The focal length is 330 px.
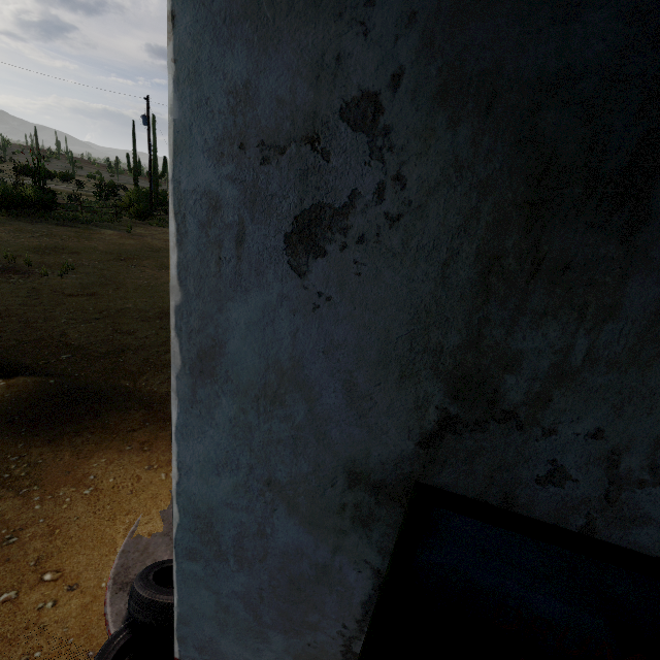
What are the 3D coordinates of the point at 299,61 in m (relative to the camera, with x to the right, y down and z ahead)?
(-0.08, -0.69, 0.85)

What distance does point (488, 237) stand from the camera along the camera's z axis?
86 cm

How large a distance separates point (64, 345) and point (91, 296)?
11.0 ft

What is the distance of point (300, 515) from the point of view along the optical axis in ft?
4.37

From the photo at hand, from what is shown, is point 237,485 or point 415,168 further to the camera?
point 237,485

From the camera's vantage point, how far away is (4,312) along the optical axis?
7355 millimetres

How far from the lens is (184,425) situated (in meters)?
1.35

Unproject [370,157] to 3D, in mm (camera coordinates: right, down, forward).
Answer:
(108, -457, 873)

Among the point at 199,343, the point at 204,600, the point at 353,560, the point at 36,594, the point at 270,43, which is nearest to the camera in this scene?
the point at 270,43

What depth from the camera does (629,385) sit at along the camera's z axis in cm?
88

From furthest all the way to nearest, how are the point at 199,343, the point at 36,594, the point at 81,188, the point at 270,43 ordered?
the point at 81,188
the point at 36,594
the point at 199,343
the point at 270,43

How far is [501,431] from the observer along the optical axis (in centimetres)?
101

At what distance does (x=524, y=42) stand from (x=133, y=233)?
2328 centimetres

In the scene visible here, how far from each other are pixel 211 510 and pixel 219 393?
610 millimetres

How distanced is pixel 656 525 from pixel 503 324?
30.1 inches

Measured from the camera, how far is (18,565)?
2924 millimetres

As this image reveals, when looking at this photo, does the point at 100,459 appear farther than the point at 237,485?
Yes

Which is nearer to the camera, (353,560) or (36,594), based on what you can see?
(353,560)

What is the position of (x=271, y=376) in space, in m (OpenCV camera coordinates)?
(-0.21, 0.17, 1.17)

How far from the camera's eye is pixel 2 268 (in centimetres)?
1005

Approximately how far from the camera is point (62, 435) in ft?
14.3

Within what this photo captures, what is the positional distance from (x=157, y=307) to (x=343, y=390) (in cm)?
951

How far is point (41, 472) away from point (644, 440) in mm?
5260
